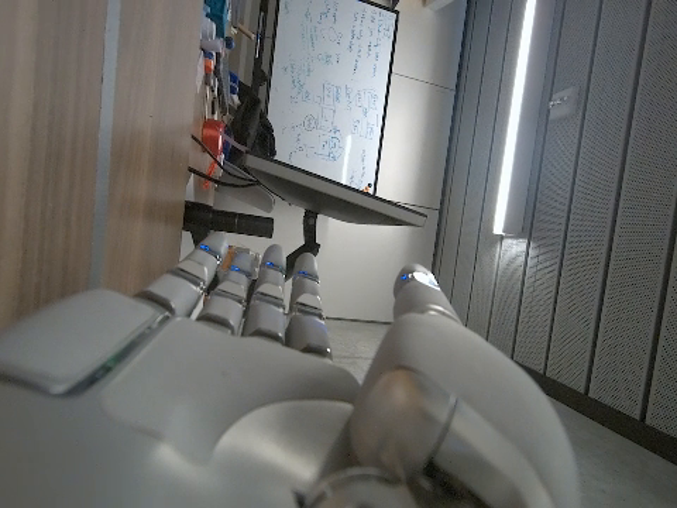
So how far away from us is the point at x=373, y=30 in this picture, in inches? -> Close to 81.5 inches.
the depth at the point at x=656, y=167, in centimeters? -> The point at x=656, y=167 sits about 124.2 centimeters away.
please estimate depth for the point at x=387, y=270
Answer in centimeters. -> That's 245.5 centimeters.
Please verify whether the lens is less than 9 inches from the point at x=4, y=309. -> Yes.
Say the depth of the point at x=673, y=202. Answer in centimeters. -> I'd estimate 117.8 centimeters.
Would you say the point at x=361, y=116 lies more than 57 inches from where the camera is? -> Yes.
